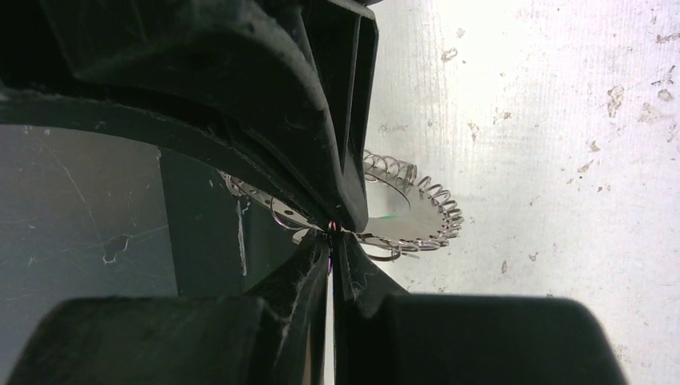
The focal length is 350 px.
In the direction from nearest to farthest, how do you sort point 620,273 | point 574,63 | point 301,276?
point 301,276, point 574,63, point 620,273

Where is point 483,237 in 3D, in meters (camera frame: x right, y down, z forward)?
(0.118, 0.037, 0.282)

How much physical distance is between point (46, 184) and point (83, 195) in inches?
1.58

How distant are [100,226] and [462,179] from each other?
0.331m

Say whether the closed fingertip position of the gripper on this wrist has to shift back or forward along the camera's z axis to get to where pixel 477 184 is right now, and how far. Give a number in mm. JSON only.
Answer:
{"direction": "forward", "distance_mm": 125}

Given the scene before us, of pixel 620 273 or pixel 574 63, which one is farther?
pixel 620 273

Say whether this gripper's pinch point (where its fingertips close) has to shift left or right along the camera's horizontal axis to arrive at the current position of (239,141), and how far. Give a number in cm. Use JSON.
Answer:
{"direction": "left", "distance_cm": 2.0}

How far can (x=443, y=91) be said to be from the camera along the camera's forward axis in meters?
0.264

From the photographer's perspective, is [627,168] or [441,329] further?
[627,168]

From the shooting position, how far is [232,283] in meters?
0.321

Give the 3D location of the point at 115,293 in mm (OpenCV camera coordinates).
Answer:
(-219, 101, 341)

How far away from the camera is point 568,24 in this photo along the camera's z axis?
0.800 ft

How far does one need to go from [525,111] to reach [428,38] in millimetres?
91

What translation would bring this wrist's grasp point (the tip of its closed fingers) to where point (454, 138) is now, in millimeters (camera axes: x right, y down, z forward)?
(94, -60, 121)

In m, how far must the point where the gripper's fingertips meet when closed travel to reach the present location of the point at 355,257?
0.046

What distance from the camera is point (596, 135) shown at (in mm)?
256

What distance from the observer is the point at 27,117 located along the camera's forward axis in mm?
54

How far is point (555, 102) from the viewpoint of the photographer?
0.255m

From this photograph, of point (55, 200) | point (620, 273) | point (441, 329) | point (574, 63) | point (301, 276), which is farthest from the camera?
point (55, 200)

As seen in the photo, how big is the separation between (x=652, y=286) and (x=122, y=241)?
458 millimetres

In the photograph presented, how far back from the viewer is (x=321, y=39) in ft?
0.331

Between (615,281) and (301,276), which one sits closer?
(301,276)

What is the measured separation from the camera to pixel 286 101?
0.214ft

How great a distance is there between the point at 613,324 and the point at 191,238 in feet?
1.208

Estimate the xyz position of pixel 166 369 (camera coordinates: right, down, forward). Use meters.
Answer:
(-0.015, 0.015, 0.030)

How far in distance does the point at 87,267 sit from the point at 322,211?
13.07 inches

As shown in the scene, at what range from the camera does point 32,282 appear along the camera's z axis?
1.156 feet
